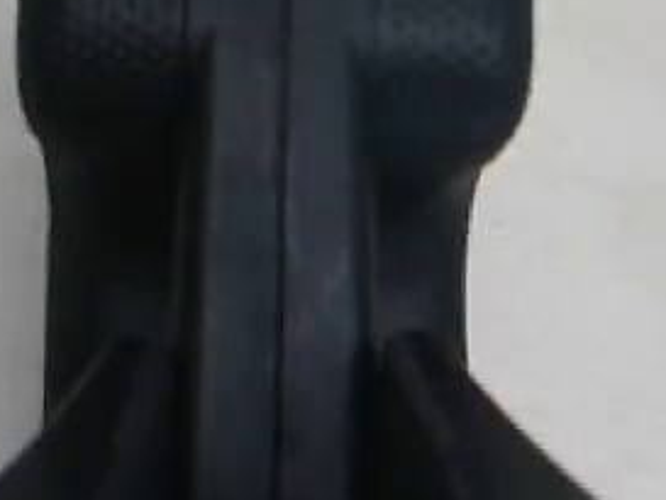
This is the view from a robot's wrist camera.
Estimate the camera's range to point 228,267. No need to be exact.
Point 228,267 sits about 11 cm away.

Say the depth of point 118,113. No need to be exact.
I'd say 12 cm.

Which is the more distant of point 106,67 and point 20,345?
Point 20,345 is further.

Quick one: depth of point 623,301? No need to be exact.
It's 38 cm away.

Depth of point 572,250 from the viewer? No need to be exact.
The camera is 38 cm from point 572,250.

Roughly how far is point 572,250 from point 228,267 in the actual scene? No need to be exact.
Close to 28 cm.

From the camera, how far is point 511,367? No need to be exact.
The depth is 36 cm.

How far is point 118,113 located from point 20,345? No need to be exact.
Just about 22 cm.

